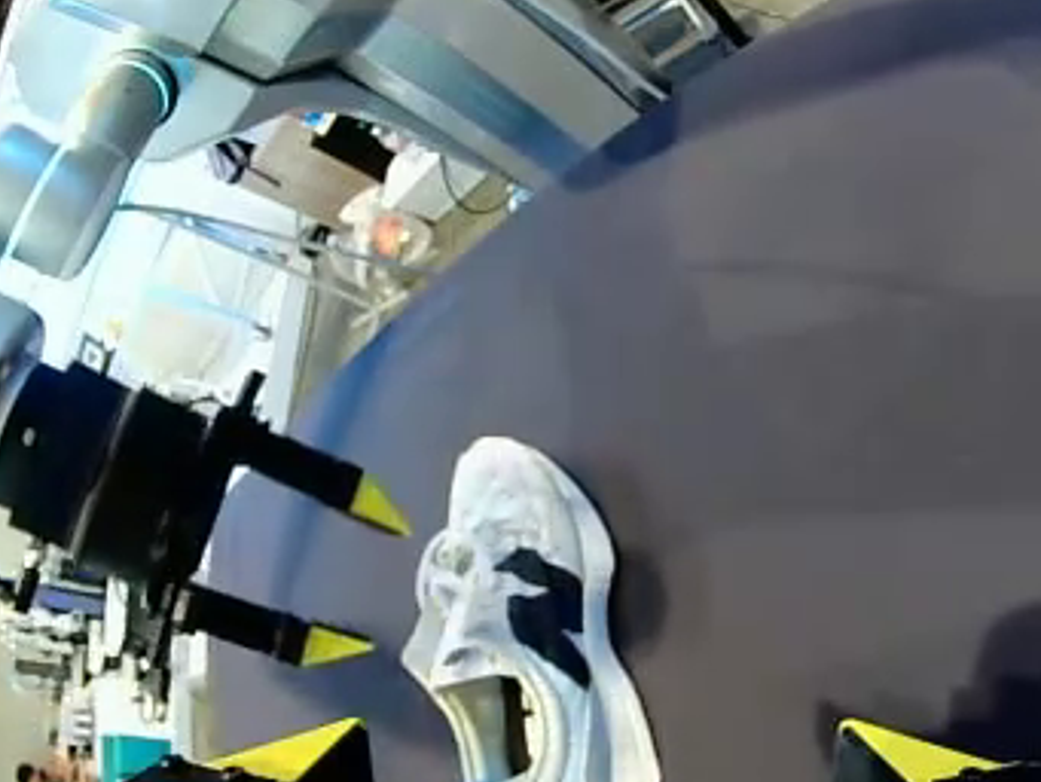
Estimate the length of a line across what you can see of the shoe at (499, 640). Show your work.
Physical size: about 13.4 cm
Opposite edges: (403, 661), (606, 618)
Size in pixels = sqrt((606 - 403)^2 + (661 - 618)^2) = 208 px
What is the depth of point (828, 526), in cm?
34.5
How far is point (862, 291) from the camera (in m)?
0.360
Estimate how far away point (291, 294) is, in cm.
311.7
